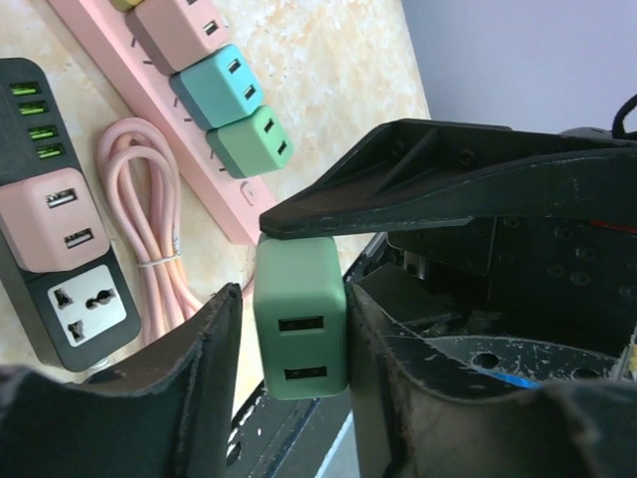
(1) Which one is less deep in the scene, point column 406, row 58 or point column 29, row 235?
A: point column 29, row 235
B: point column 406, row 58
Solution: A: point column 29, row 235
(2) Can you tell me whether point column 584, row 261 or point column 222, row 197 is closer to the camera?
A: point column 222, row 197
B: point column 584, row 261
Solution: B: point column 584, row 261
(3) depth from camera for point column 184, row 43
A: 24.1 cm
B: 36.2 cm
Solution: A: 24.1 cm
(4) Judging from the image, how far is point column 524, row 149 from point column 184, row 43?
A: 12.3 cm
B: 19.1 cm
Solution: B: 19.1 cm
